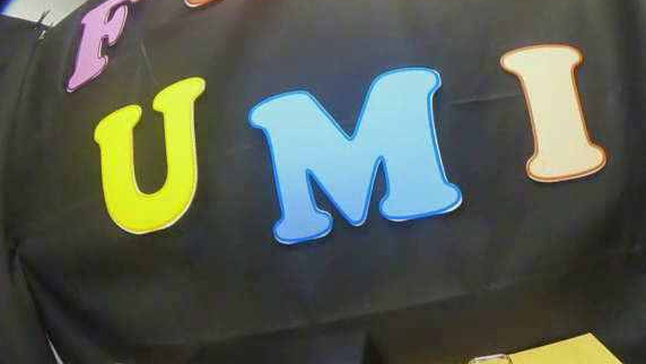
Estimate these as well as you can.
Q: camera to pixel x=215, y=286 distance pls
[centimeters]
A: 68.8
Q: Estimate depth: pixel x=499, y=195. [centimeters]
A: 58.6
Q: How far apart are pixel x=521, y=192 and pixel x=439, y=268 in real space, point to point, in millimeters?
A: 218
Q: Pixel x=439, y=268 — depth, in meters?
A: 0.609
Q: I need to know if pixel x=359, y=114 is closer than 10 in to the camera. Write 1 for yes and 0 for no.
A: 0
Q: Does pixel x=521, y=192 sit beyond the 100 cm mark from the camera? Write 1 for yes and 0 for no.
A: 0
